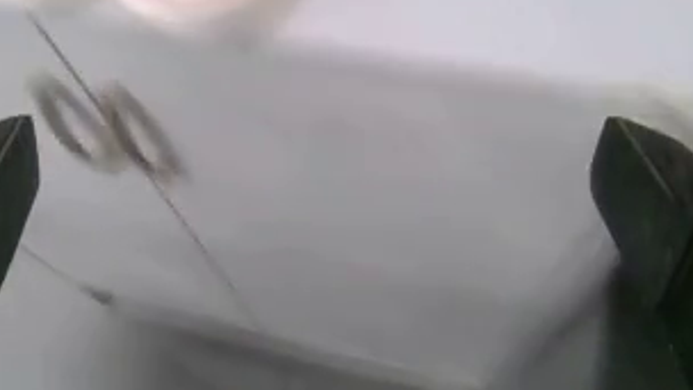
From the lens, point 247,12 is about 29.9 centimeters away.
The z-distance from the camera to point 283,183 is 45.3 centimeters.
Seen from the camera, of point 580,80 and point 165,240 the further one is point 165,240.
